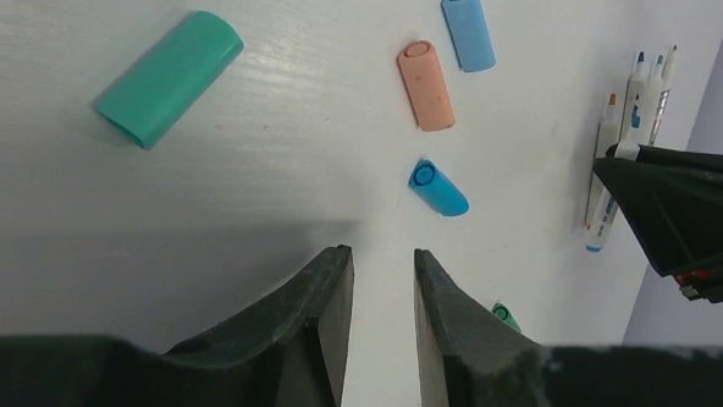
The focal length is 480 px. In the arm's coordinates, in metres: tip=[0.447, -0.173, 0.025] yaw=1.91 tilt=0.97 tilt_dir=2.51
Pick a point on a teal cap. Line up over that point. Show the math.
Teal cap: pixel (164, 83)
Spot straight below the gripper: (342, 239)
Error right in the image ≈ -0.055 m
Error up in the image ≈ 0.059 m
Image right, in the arm's axes = (cos(yaw), sin(yaw)) = (cos(1.91), sin(1.91)) = (-0.333, 0.943)
Image up, in the arm's axes = (-sin(yaw), cos(yaw)) = (-0.943, -0.333)
Move = error right × image right + error up × image up = -0.055 × (-0.333, 0.943) + 0.059 × (-0.943, -0.333) = (-0.037, -0.072) m
Target = tip + move = (0.447, -0.173) + (-0.037, -0.072) = (0.410, -0.245) m
Distance to move = √((-0.037)² + (-0.072)²) = 0.081 m
Lined up to begin with (within 0.02 m)? 0.081 ≥ 0.02, so no
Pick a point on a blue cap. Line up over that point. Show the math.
Blue cap: pixel (428, 182)
Spot straight below the gripper: (342, 239)
Error right in the image ≈ 0.037 m
Error up in the image ≈ 0.011 m
Image right, in the arm's axes = (cos(yaw), sin(yaw)) = (cos(1.91), sin(1.91)) = (-0.333, 0.943)
Image up, in the arm's axes = (-sin(yaw), cos(yaw)) = (-0.943, -0.333)
Move = error right × image right + error up × image up = 0.037 × (-0.333, 0.943) + 0.011 × (-0.943, -0.333) = (-0.023, 0.031) m
Target = tip + move = (0.447, -0.173) + (-0.023, 0.031) = (0.424, -0.142) m
Distance to move = √((-0.023)² + 0.031²) = 0.039 m
Lined up to begin with (within 0.02 m)? 0.039 ≥ 0.02, so no
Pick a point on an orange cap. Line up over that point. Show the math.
Orange cap: pixel (419, 62)
Spot straight below the gripper: (342, 239)
Error right in the image ≈ 0.028 m
Error up in the image ≈ 0.055 m
Image right, in the arm's axes = (cos(yaw), sin(yaw)) = (cos(1.91), sin(1.91)) = (-0.333, 0.943)
Image up, in the arm's axes = (-sin(yaw), cos(yaw)) = (-0.943, -0.333)
Move = error right × image right + error up × image up = 0.028 × (-0.333, 0.943) + 0.055 × (-0.943, -0.333) = (-0.061, 0.008) m
Target = tip + move = (0.447, -0.173) + (-0.061, 0.008) = (0.386, -0.165) m
Distance to move = √((-0.061)² + 0.008²) = 0.062 m
Lined up to begin with (within 0.02 m)? 0.062 ≥ 0.02, so no
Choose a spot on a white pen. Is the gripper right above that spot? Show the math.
White pen: pixel (668, 72)
Spot straight below the gripper: (342, 239)
Error right in the image ≈ 0.409 m
Error up in the image ≈ 0.014 m
Image right, in the arm's axes = (cos(yaw), sin(yaw)) = (cos(1.91), sin(1.91)) = (-0.333, 0.943)
Image up, in the arm's axes = (-sin(yaw), cos(yaw)) = (-0.943, -0.333)
Move = error right × image right + error up × image up = 0.409 × (-0.333, 0.943) + 0.014 × (-0.943, -0.333) = (-0.149, 0.381) m
Target = tip + move = (0.447, -0.173) + (-0.149, 0.381) = (0.298, 0.208) m
Distance to move = √((-0.149)² + 0.381²) = 0.409 m
Lined up (within 0.02 m)? 0.409 ≥ 0.02, so no
